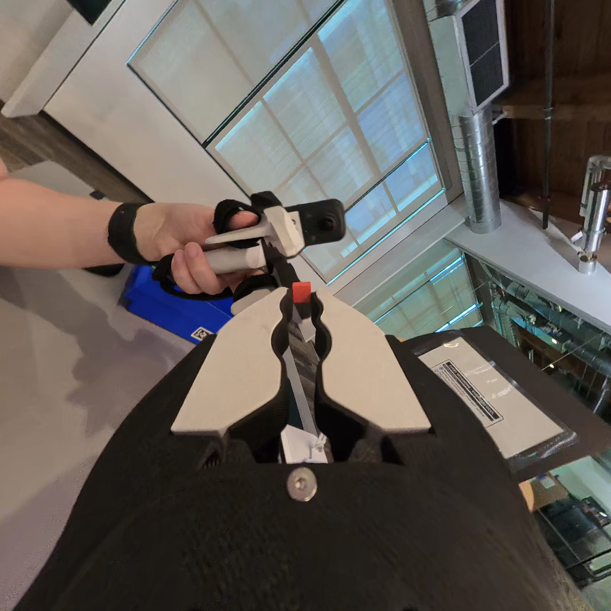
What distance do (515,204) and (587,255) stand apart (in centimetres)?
123.7

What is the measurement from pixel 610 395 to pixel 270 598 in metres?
5.679

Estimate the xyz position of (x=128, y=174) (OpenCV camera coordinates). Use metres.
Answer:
(-1.611, -1.188, 2.332)

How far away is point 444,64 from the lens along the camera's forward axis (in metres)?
2.007

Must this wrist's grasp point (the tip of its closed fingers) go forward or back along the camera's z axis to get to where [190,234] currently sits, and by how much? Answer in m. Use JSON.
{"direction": "forward", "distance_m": 0.110}

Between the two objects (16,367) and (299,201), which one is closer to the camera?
(16,367)

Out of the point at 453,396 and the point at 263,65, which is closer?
the point at 453,396

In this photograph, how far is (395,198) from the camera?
337.8 centimetres

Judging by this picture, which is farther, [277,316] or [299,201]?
[299,201]

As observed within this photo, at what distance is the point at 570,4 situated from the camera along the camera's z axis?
1819 mm

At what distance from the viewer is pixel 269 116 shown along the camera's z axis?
2460 mm

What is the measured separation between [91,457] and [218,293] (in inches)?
8.53

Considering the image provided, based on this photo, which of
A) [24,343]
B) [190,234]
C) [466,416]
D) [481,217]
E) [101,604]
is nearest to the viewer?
[101,604]

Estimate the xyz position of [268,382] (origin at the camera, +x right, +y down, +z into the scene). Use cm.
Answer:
(-1.1, 2.3, 7.6)

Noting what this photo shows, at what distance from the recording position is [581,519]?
3892 millimetres

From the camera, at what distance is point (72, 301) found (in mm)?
361

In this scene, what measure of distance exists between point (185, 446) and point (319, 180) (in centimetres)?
326.1

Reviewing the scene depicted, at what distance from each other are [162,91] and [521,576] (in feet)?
9.921

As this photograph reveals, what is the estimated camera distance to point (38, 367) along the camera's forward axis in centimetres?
27.9

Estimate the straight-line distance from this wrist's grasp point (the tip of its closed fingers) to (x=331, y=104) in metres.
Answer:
3.150

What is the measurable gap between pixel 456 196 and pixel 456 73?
1.854 metres

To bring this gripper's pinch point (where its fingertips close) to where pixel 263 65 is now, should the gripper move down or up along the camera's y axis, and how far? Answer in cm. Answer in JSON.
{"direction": "up", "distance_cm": 208.7}

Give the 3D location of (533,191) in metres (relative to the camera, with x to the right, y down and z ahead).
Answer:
(2.726, -1.362, 3.061)

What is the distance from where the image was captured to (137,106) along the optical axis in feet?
6.873

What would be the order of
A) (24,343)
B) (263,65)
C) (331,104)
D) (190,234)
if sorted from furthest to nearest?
(331,104) → (263,65) → (24,343) → (190,234)

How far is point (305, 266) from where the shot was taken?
138.06 inches

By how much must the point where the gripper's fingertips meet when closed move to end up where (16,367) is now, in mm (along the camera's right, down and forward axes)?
(-296, 71, 118)
